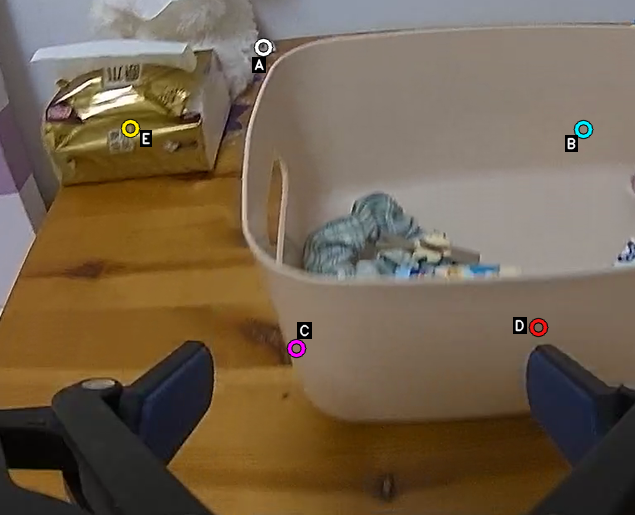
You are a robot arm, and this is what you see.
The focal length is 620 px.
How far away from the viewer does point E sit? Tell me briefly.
0.446 meters, roughly.
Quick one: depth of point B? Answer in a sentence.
I'd estimate 0.377 meters.
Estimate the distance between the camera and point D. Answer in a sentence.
The depth is 0.217 meters.
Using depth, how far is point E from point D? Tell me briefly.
Around 0.341 meters, point to point.
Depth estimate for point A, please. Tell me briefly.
About 0.614 meters.
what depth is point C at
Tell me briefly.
Roughly 0.259 meters.
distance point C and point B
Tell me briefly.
About 0.250 meters apart.
